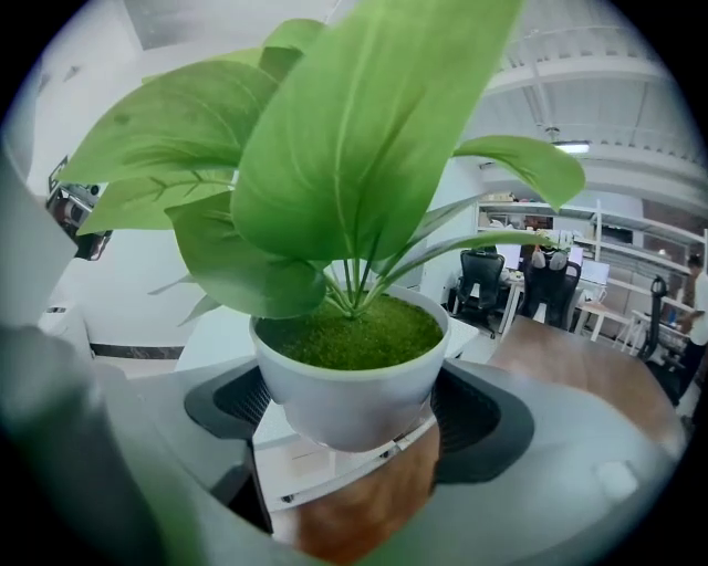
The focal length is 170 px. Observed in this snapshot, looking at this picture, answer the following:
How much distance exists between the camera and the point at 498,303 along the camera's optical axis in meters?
1.70

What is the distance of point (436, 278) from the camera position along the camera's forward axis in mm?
1868

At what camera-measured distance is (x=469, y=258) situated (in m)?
1.62

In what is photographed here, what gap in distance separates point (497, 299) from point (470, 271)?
474 millimetres

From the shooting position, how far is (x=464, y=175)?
210.8 centimetres

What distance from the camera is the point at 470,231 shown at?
2.46 m

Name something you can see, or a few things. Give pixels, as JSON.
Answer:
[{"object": "white pot", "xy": [349, 376]}]

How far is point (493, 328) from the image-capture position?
1744 millimetres

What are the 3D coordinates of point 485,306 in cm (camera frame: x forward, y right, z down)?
(157.8, 150.0, 30.5)

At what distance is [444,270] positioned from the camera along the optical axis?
78.43 inches

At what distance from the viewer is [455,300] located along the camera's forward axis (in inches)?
88.21

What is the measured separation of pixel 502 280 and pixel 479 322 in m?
0.66

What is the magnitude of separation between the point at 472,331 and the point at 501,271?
1.72 metres

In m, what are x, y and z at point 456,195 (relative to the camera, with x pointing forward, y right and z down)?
(1.979, 1.471, -1.185)
